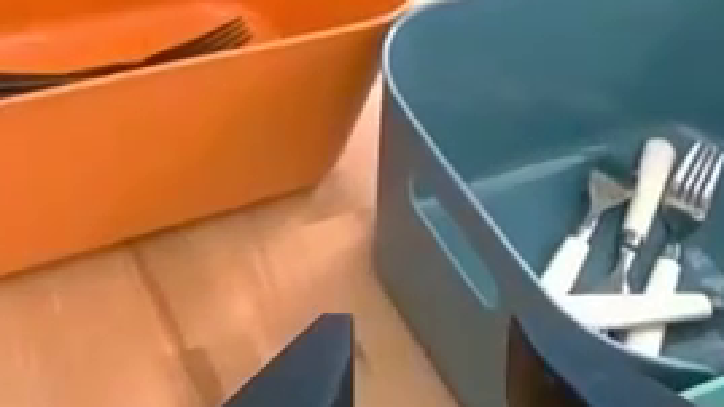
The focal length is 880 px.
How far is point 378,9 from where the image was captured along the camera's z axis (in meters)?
0.416

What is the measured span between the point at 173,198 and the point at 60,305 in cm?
6.7

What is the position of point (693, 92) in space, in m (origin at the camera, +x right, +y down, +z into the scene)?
(0.189, -0.063, 0.500)

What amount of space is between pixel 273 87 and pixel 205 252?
9.9cm

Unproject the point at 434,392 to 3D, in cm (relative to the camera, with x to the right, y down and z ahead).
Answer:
(3.2, 8.3, 38.5)

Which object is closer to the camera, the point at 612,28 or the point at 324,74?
the point at 324,74

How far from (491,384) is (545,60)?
6.72 inches

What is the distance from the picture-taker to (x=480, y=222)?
29.8cm

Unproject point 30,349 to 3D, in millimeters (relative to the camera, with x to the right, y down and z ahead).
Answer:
(-138, 61, 365)

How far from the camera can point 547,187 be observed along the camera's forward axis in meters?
0.471

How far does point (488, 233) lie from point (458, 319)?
65 millimetres

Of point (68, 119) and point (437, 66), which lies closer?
point (68, 119)

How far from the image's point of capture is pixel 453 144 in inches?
17.19

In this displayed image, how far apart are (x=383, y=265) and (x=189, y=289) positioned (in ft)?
0.292

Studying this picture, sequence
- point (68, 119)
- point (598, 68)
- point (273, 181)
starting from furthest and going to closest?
point (598, 68)
point (273, 181)
point (68, 119)

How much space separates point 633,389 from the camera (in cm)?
8.4

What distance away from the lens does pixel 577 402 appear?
8.2 cm

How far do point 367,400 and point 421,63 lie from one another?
0.482ft

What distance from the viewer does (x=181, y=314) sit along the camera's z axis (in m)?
0.389

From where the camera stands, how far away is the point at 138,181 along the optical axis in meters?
0.366

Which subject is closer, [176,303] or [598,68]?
[176,303]

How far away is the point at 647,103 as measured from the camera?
0.497 meters

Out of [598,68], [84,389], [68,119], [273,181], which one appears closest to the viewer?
[68,119]
